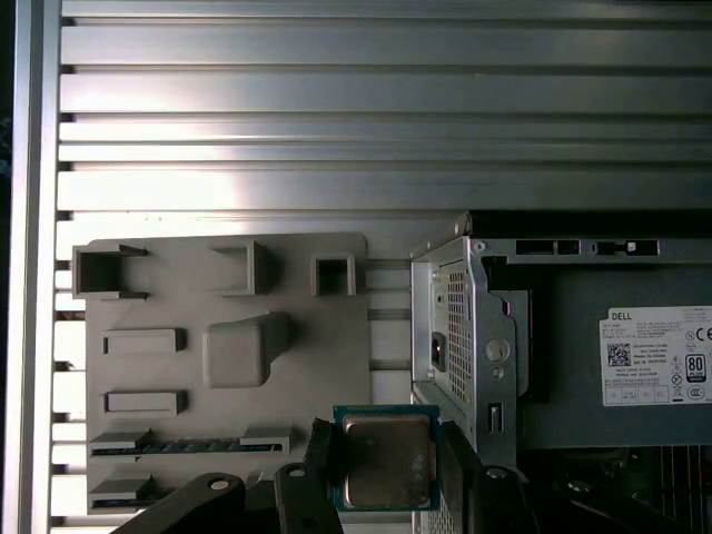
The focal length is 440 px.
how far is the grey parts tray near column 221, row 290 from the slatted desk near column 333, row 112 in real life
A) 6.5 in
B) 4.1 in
A) 6.5 in
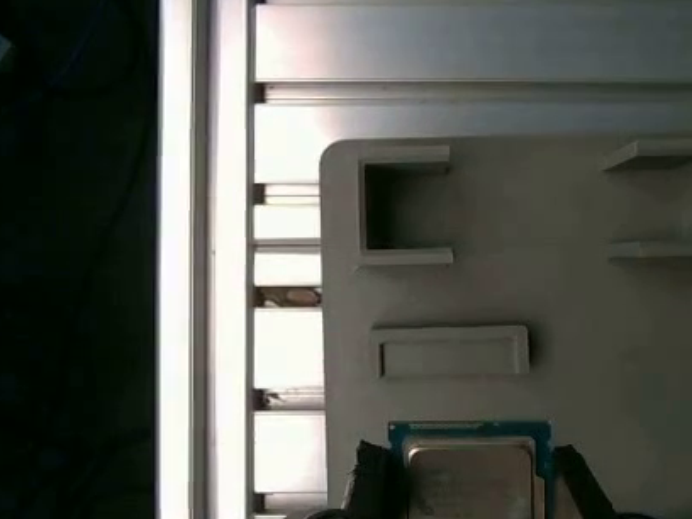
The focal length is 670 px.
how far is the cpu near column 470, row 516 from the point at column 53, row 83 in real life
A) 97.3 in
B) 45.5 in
B) 45.5 in
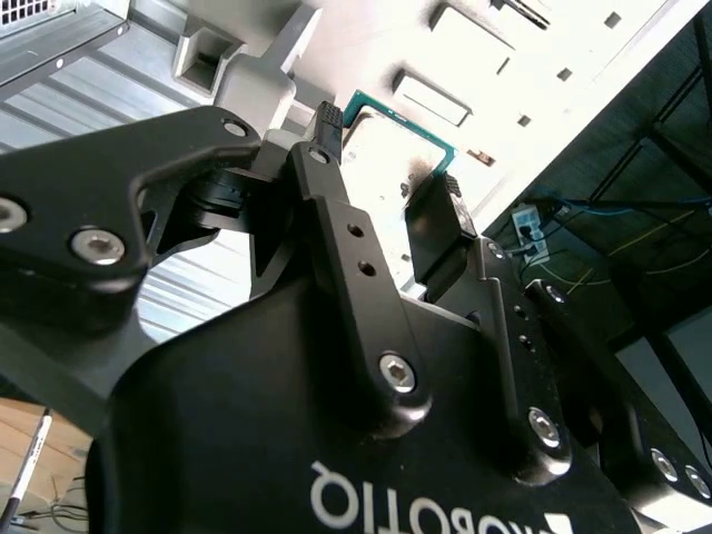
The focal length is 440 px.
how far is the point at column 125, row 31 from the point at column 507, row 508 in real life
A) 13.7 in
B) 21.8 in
A) 13.7 in
